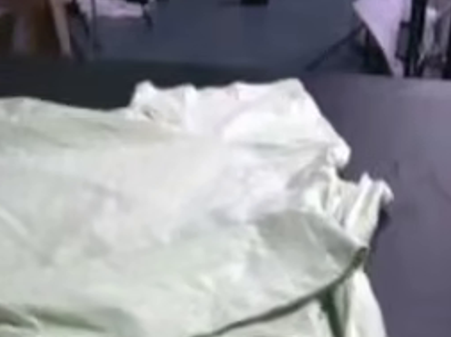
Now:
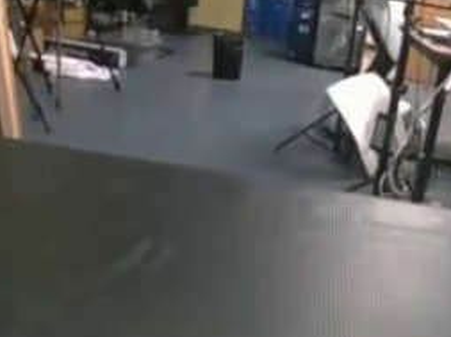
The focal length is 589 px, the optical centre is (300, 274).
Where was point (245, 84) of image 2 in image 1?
[274, 8]
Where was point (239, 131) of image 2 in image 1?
[271, 55]
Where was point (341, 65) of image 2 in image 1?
out of view
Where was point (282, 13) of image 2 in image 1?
out of view
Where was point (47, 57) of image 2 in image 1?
out of view
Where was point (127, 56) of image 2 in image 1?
out of view
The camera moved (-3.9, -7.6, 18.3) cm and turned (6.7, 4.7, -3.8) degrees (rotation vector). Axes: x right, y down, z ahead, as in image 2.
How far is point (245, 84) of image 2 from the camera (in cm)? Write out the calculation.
In image 1: (274, 8)
Lens distortion: small
With the camera's turn undone = (274, 8) rotated by (-6.7, -4.7, 3.8) degrees = (242, 83)
Parallax in x = 242 - 245 = -3 px, too small to triangulate
Estimated depth ≈ 478.6 cm
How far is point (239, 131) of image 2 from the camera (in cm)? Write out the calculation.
In image 1: (271, 55)
Lens distortion: small
With the camera's turn undone = (271, 55) rotated by (-6.7, -4.7, 3.8) degrees = (236, 126)
Parallax in y = 126 - 131 = -5 px, too small to triangulate
Estimated depth ≈ 359.2 cm
